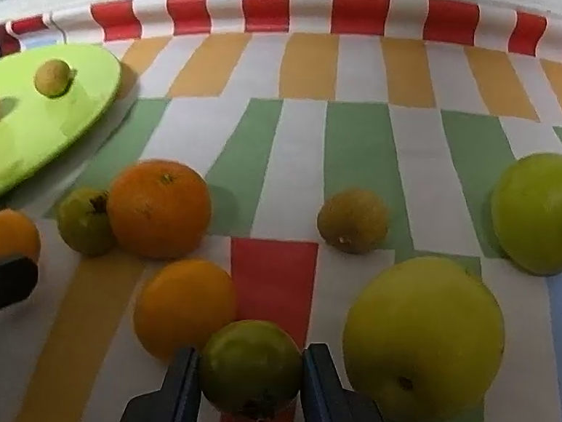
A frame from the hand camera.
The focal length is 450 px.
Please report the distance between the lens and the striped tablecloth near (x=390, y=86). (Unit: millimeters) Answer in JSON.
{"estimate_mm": 268}
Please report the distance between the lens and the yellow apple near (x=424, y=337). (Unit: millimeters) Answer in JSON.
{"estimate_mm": 106}
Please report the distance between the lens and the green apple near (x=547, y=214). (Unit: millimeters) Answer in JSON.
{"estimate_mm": 139}
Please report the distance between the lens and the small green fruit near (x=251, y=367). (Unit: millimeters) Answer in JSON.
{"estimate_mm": 110}
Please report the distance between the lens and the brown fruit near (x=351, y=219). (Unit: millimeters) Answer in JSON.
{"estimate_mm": 168}
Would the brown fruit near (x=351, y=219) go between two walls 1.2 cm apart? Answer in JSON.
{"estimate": false}
